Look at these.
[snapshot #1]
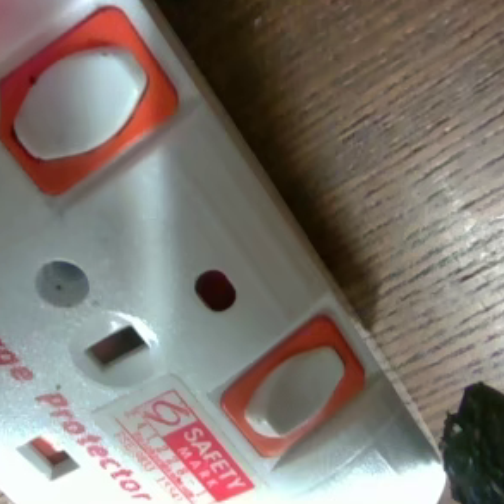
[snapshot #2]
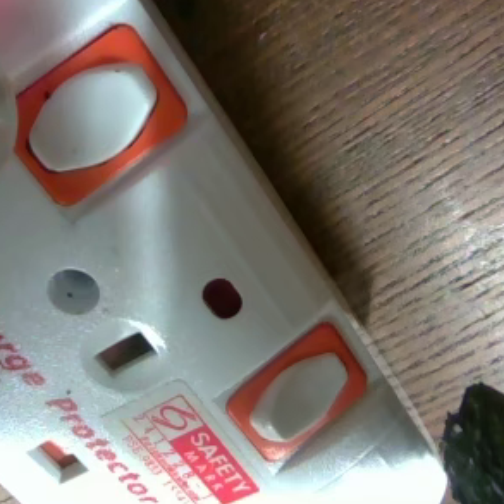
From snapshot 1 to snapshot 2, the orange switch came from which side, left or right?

right

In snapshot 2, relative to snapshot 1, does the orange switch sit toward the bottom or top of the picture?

top

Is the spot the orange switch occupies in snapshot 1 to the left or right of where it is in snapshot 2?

right

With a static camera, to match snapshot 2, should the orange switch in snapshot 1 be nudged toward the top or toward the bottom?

toward the top

